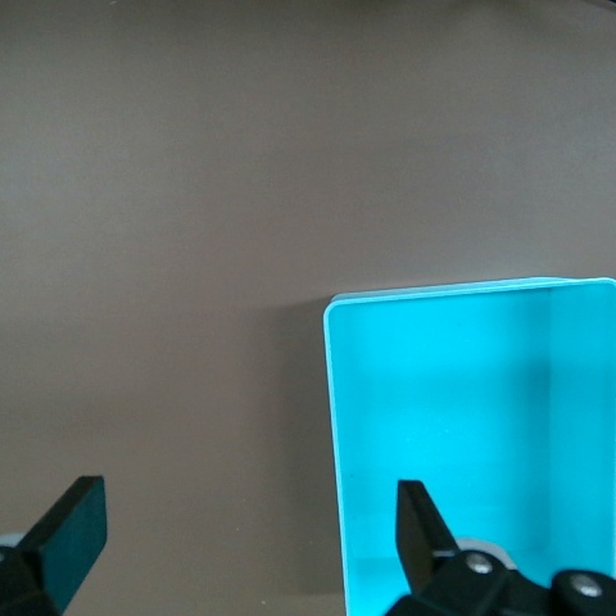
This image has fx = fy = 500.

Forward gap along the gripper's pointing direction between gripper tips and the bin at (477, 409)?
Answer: 34.0 cm
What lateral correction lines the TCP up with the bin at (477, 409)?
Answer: right by 21.1 cm
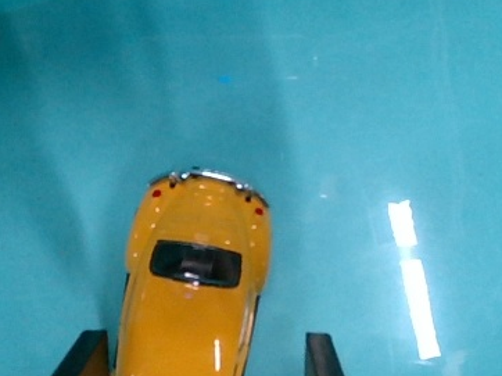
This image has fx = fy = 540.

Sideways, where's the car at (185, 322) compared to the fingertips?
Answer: left by 0.6 cm
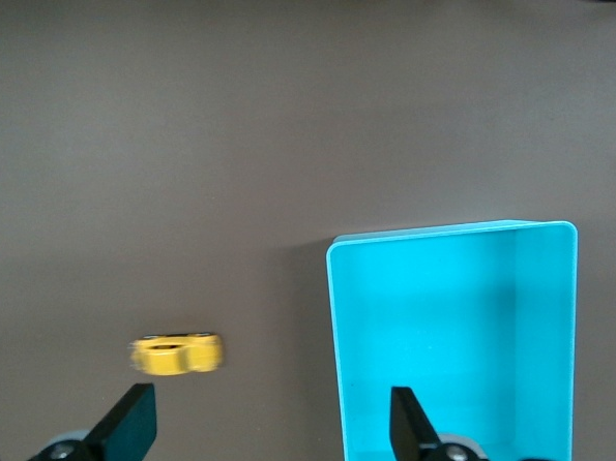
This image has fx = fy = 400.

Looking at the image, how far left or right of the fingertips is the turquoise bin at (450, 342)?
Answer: right by 20.1 cm
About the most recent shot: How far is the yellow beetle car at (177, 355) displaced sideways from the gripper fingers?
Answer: left by 14.2 cm
